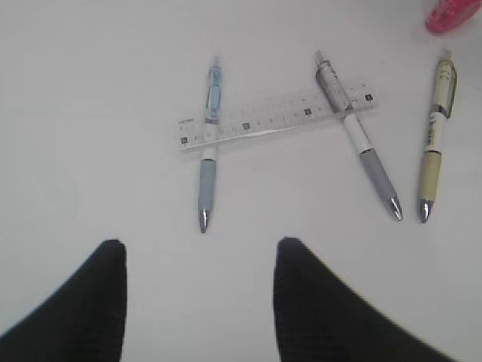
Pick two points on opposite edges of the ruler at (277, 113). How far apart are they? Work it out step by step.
Physical size: about 15.9 cm
Edges: (176, 134), (374, 94)
Size in the image = sqrt((374 - 176)^2 + (134 - 94)^2) = 202 px
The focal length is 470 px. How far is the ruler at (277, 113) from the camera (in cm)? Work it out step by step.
Distance from the camera = focal length * physical size / size in the image = 470 * 15.9 / 202 = 37.0 cm
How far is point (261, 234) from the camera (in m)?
0.350
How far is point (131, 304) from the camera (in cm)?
33.6
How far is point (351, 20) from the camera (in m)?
0.418
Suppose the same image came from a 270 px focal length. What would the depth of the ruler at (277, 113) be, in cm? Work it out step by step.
Distance from the camera = focal length * physical size / size in the image = 270 * 15.9 / 202 = 21.3 cm
